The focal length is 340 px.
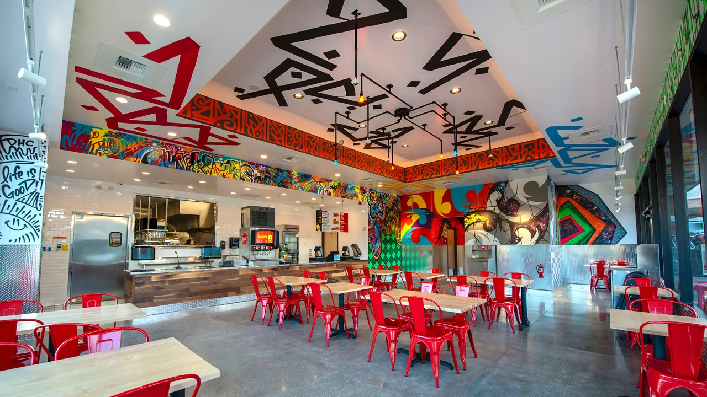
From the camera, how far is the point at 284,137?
6.78m

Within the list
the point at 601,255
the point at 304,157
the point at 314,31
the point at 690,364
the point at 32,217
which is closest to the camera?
the point at 690,364

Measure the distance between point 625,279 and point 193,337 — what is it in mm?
7917

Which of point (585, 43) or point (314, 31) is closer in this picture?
point (585, 43)

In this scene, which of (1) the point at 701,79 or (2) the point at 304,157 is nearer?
(1) the point at 701,79

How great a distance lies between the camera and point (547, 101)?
482cm

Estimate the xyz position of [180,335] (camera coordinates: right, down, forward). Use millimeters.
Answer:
(-2697, 2138, 5246)

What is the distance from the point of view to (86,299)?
405cm

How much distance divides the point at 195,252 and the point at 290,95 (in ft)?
18.6

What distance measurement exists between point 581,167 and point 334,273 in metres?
7.31

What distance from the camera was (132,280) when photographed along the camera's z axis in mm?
6668

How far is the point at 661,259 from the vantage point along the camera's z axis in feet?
21.3

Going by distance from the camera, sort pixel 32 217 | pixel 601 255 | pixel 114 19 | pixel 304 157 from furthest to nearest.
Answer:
pixel 601 255
pixel 304 157
pixel 32 217
pixel 114 19

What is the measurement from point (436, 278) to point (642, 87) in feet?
17.2

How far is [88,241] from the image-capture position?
7875 mm

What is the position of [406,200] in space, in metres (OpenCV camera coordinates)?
(2.05, 0.10, 13.08)

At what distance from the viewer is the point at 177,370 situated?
1969mm

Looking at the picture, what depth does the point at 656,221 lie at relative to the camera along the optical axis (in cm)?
697

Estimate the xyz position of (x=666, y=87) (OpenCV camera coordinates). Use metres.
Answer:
(3.89, -1.38, 4.18)

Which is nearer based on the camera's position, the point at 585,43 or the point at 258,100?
the point at 585,43

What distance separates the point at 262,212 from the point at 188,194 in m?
2.01

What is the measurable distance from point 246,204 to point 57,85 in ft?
21.9

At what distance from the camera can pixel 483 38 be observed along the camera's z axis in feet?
11.3
